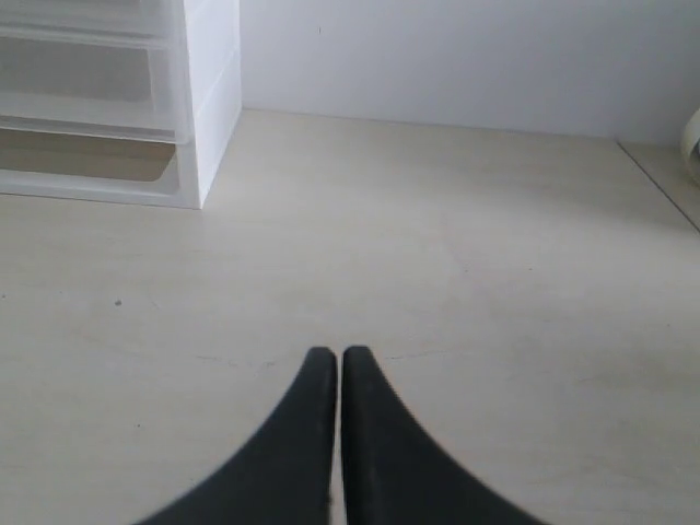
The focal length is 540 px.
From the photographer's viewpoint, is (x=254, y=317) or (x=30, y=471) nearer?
(x=30, y=471)

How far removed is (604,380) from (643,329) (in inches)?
2.89

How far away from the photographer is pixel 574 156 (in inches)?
26.08

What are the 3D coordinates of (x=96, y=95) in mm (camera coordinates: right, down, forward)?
(-197, -113, 427)

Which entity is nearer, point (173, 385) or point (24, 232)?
point (173, 385)

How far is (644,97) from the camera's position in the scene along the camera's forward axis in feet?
2.244

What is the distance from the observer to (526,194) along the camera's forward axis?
0.570 metres

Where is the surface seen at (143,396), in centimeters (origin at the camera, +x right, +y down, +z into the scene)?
(-11.9, 9.1, 31.6)

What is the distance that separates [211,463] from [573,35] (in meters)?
0.602

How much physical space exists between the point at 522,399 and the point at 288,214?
0.258 m

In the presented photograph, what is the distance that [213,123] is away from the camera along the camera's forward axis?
20.21 inches

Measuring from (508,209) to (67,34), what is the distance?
406mm

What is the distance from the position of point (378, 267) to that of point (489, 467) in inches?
7.19

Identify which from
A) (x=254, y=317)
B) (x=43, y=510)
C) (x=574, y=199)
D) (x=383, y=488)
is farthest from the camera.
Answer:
(x=574, y=199)

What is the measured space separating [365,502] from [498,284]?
0.389 metres

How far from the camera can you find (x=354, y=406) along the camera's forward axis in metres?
0.091

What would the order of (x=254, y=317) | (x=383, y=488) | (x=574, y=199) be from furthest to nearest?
(x=574, y=199) → (x=254, y=317) → (x=383, y=488)

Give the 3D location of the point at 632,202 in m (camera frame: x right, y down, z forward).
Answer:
(0.300, -0.039, 0.575)

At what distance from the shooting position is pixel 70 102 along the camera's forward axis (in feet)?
1.412

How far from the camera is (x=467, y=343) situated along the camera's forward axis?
1.236 feet

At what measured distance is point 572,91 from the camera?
0.678m

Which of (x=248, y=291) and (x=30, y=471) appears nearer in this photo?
(x=30, y=471)

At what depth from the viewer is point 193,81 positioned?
1.391 feet
